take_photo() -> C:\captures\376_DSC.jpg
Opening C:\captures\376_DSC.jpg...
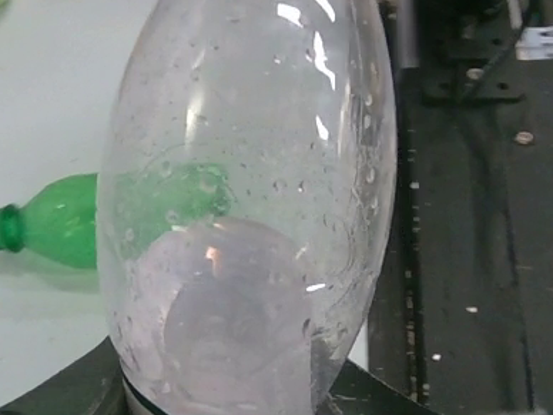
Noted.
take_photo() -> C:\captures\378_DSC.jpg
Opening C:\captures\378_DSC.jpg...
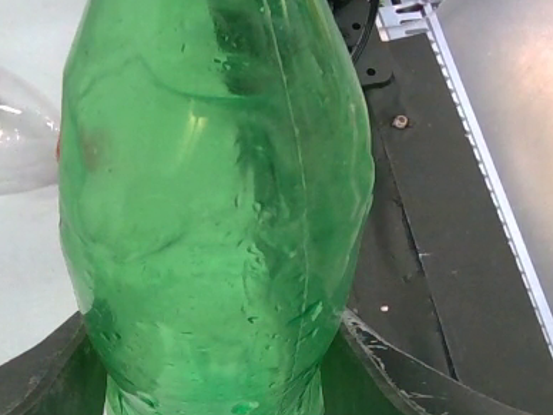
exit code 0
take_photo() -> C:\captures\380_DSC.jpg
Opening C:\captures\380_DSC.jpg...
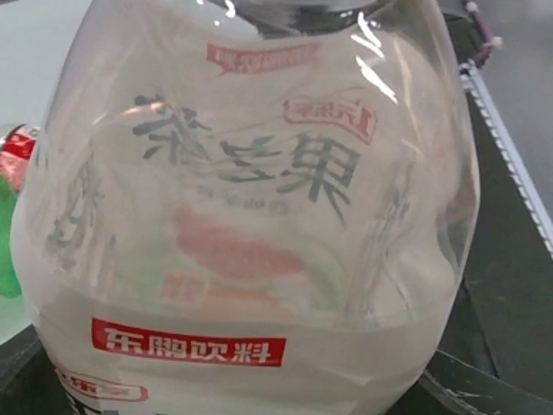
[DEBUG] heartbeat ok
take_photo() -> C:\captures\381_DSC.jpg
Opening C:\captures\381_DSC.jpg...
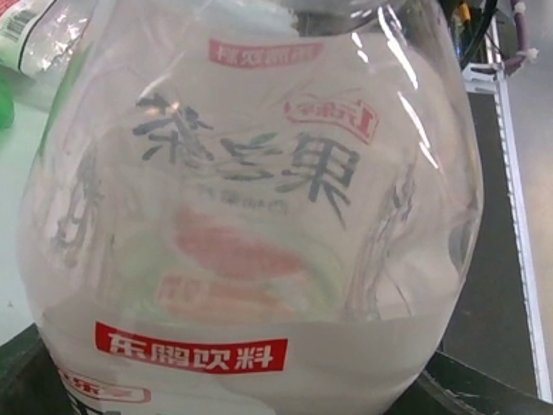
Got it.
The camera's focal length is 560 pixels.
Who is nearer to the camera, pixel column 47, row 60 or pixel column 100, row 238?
Pixel column 100, row 238.
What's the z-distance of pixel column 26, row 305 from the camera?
30.8 centimeters.
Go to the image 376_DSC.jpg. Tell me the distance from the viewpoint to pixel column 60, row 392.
8.2 centimeters.
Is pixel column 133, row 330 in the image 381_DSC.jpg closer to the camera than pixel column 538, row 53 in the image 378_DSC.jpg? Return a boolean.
True
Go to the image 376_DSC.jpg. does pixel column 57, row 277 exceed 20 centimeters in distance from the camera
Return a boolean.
True
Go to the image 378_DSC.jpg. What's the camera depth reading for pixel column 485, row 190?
37.1 centimeters.
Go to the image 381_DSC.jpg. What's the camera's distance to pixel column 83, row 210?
8.1 centimeters.
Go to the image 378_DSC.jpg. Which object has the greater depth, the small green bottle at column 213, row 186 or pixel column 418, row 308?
Pixel column 418, row 308.
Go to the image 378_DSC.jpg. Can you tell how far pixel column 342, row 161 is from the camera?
9.5 centimeters.
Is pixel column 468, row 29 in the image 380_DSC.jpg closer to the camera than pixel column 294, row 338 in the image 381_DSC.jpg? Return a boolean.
False
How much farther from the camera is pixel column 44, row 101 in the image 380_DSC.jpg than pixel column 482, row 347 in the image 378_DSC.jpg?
20.8 centimeters.
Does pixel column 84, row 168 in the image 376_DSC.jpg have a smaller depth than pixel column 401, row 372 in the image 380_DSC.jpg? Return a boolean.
False
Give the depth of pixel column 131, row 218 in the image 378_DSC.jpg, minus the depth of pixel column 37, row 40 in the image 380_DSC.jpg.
-50.7 centimeters.
